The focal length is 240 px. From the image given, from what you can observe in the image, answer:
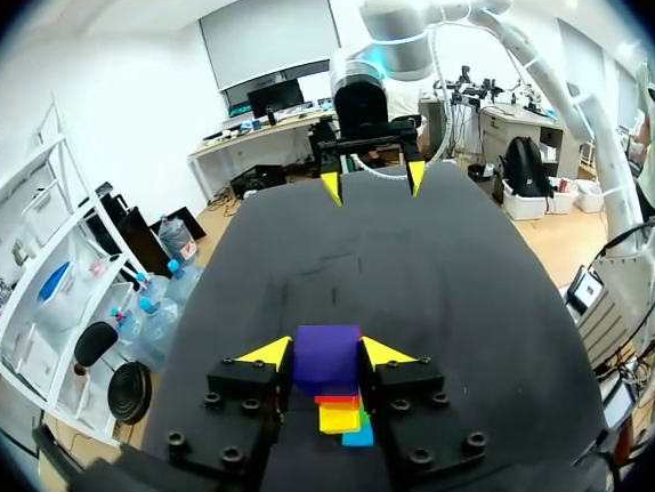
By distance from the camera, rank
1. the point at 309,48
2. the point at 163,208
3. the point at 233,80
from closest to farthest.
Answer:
the point at 163,208 < the point at 309,48 < the point at 233,80

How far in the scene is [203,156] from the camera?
2645mm

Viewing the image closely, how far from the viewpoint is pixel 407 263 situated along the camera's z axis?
1.292ft

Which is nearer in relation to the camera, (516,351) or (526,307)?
(516,351)

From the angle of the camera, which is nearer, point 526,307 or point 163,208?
point 526,307

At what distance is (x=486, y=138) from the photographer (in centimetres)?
158.1

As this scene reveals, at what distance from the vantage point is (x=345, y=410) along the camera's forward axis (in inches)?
6.36

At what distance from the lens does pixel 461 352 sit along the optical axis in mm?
252

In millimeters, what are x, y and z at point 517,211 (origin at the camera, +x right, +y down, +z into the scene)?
(1442, -265, 1392)

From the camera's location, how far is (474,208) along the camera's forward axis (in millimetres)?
468

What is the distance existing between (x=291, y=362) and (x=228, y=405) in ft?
0.139

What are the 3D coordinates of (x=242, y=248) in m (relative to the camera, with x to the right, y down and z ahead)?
(-0.197, 0.005, 0.534)

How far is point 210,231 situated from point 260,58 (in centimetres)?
235.0

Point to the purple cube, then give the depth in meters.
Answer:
(326,357), 0.100 meters

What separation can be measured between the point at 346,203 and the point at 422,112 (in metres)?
2.605

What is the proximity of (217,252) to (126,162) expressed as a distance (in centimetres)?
205.9

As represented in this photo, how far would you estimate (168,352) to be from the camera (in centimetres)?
33.5

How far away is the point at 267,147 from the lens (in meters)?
3.024
